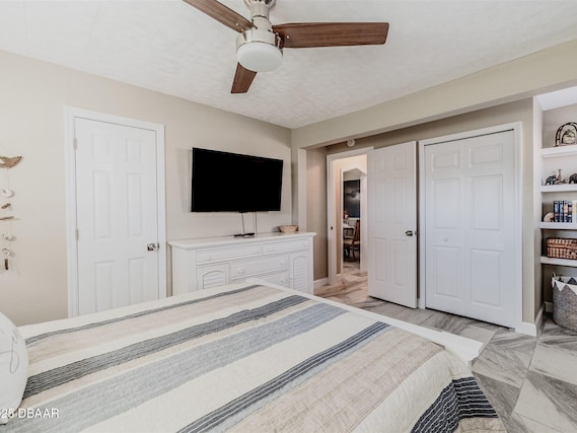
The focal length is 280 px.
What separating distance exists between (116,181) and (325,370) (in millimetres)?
2540

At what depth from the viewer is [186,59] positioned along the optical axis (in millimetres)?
2240

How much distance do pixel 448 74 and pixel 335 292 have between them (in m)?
3.06

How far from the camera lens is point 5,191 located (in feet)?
7.13

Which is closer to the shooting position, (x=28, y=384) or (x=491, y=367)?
(x=28, y=384)

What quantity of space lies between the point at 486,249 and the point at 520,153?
39.6 inches

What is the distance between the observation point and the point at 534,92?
6.93ft

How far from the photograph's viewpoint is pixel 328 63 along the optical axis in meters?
2.26

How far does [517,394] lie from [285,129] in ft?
11.9

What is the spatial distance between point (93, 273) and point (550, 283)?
15.5ft

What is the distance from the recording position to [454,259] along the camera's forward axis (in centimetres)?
311

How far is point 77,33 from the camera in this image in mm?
1959

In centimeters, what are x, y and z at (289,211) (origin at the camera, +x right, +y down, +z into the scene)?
(3, -7, 408)

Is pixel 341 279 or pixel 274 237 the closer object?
pixel 274 237

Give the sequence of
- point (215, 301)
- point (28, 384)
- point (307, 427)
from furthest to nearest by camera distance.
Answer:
1. point (215, 301)
2. point (28, 384)
3. point (307, 427)

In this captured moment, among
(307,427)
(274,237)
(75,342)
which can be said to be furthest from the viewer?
(274,237)

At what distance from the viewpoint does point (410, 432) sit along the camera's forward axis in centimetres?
81

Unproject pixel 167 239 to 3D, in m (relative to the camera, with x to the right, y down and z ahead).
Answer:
(-1.23, 0.24, 2.97)

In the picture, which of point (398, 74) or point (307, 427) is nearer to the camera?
point (307, 427)

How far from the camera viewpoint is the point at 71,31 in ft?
6.36

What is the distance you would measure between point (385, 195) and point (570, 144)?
1945 mm

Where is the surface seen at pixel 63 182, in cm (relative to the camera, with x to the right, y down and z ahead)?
(-184, -28, 241)

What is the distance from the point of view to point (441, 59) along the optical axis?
2.15 meters
